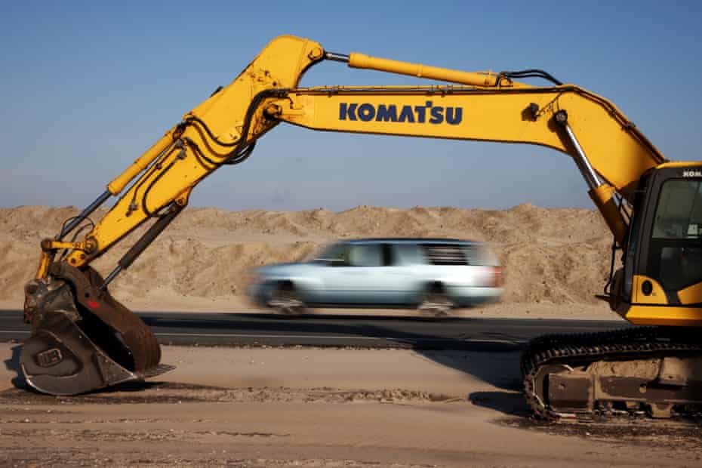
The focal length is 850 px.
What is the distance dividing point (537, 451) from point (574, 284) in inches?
999

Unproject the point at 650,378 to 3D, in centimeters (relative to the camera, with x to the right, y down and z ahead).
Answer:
(324, 156, 921)

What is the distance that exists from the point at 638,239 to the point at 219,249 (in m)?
30.5

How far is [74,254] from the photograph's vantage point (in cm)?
1070

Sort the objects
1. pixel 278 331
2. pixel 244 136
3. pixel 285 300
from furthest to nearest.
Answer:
pixel 285 300, pixel 278 331, pixel 244 136

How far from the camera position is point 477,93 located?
1068 cm

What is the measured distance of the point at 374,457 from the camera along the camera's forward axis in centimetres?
745

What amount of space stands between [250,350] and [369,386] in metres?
3.73

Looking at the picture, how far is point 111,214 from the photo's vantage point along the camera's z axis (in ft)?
35.3

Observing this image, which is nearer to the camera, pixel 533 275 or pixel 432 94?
pixel 432 94

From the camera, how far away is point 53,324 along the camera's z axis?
1030cm

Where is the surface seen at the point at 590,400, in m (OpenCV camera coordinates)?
(2.59, 1.80, 9.18)

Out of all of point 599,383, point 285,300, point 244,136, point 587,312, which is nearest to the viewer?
point 599,383

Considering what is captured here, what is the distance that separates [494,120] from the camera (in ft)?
34.8

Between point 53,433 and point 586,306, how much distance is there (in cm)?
2209

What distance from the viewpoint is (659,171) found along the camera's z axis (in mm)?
9227

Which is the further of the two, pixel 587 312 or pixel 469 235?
pixel 469 235

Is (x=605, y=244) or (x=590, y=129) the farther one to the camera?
(x=605, y=244)

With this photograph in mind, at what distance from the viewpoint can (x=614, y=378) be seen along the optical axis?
30.4 ft

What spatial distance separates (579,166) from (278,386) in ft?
16.1

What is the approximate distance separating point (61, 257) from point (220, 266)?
2564 centimetres

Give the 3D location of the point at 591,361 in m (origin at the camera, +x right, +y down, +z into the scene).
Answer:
(2.66, 1.41, 9.41)

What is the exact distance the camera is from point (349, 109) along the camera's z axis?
10969mm
